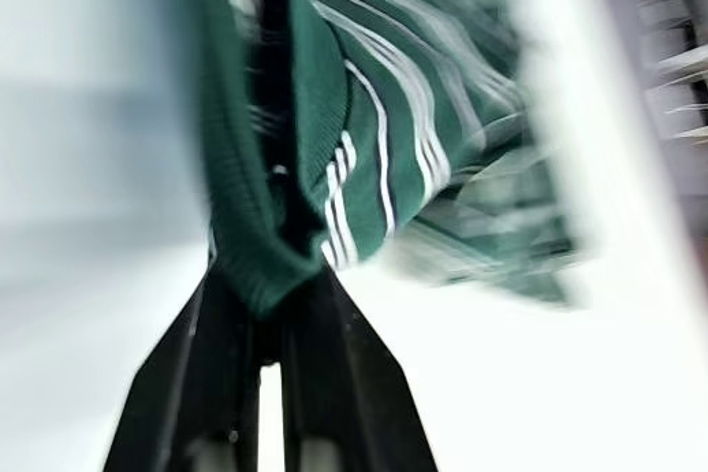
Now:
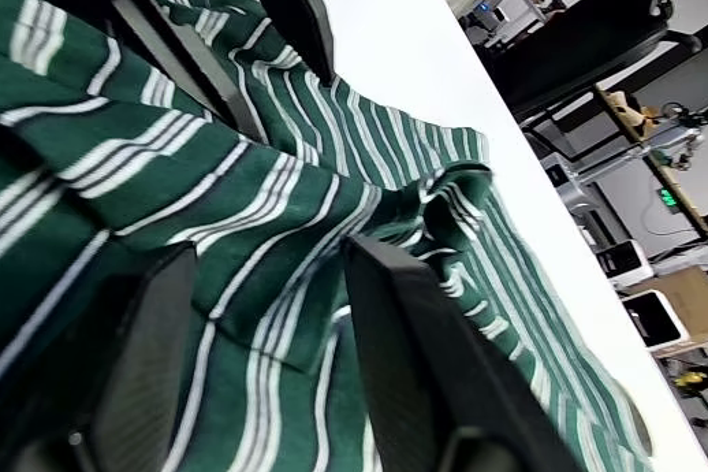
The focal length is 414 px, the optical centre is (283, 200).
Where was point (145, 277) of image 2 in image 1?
on the gripper
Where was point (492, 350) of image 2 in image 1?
on the gripper
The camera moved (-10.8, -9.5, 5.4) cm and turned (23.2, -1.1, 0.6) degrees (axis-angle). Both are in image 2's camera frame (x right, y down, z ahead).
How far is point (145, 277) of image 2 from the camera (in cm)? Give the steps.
Same point in image 1: it moves with the camera, so can't triangulate
Estimated depth ≈ 7.7 cm
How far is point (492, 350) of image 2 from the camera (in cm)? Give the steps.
Same point in image 1: it moves with the camera, so can't triangulate
Estimated depth ≈ 6.2 cm
